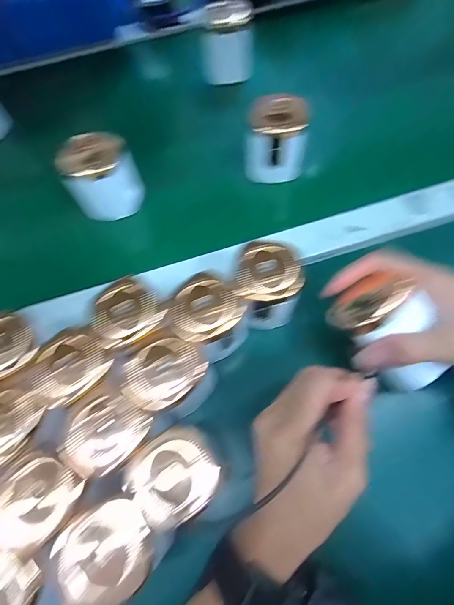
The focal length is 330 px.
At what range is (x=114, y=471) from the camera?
0.22 m

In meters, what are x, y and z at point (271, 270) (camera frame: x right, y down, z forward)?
(0.035, -0.025, 0.263)

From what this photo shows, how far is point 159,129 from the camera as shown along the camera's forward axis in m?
0.68

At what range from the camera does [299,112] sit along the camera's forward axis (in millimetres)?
337

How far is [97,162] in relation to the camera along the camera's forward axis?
0.33m

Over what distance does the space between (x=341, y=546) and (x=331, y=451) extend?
0.528ft

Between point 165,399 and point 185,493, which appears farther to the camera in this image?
point 165,399

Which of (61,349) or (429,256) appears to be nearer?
(61,349)

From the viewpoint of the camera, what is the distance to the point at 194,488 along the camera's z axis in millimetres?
211

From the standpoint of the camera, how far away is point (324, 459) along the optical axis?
0.676 ft

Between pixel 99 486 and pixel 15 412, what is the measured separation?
83mm

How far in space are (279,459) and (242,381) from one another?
0.386 feet

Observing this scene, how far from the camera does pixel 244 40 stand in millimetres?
436

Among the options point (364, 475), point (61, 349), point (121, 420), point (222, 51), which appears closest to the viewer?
point (364, 475)

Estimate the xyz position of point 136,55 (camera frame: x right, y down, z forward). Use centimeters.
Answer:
(-16.3, -44.7, 59.6)

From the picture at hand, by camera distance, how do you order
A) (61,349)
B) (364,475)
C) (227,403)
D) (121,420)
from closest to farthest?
(364,475) → (121,420) → (61,349) → (227,403)

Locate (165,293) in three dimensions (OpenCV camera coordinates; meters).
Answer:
(-0.050, -0.007, 0.269)

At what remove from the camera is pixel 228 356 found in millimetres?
311

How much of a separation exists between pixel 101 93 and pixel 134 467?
0.66m

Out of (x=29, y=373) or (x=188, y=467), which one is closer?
(x=188, y=467)

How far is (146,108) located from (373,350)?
2.154 ft

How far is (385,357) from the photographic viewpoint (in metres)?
0.22

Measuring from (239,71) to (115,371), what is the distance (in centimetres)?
43.5
